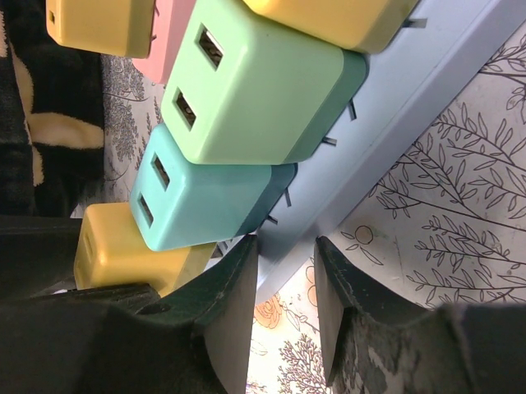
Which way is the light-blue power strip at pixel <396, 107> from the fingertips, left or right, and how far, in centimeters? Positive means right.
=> 3.1
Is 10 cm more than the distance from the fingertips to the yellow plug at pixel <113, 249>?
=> yes
